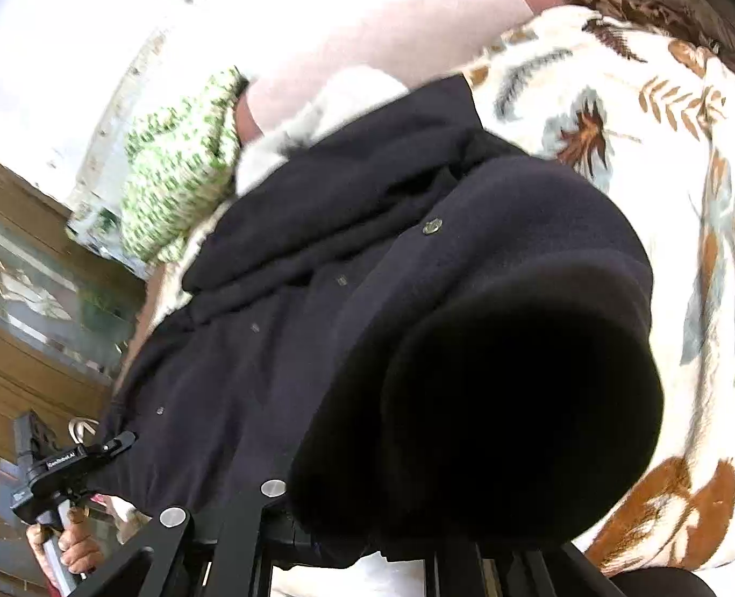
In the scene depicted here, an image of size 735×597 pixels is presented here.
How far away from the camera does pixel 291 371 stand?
0.815 feet

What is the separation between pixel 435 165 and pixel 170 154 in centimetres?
66.3

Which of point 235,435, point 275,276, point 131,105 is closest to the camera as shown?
point 235,435

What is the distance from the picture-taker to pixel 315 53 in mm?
544

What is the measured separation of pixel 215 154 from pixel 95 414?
1025 mm

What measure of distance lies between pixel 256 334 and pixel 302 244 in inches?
3.90

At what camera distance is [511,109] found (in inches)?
12.18

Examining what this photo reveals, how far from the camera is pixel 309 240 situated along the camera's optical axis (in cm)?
29.8

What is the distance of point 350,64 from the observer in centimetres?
52.7

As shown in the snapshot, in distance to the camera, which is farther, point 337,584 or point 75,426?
point 75,426

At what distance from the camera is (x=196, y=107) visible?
0.637 metres

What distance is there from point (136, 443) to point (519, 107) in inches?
22.24

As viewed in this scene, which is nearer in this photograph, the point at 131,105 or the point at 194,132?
the point at 194,132

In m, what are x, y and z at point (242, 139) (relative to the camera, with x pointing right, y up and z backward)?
(-0.283, 0.382, -0.675)

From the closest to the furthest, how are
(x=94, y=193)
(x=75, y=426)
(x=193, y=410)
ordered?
(x=193, y=410), (x=75, y=426), (x=94, y=193)

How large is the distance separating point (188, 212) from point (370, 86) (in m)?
0.561

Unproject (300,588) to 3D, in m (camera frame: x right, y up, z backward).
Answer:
(-0.042, -0.194, -0.156)

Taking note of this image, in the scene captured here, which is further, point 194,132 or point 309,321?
point 194,132

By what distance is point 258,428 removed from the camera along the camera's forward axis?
0.227 metres

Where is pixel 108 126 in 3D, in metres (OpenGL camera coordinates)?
(-0.906, 0.668, -0.801)

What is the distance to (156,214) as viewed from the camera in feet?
2.342

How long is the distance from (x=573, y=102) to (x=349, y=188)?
0.789 ft

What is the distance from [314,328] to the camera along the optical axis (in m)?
0.261
